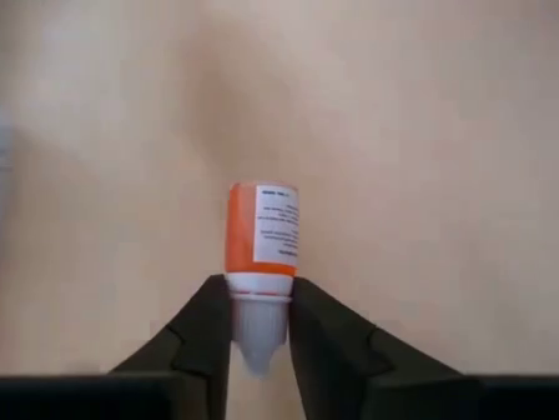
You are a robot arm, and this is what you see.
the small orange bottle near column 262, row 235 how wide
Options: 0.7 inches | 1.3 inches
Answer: 0.7 inches
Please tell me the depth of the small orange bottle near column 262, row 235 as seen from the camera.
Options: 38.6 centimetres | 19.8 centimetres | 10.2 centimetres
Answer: 10.2 centimetres
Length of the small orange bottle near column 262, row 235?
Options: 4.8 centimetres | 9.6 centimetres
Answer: 4.8 centimetres
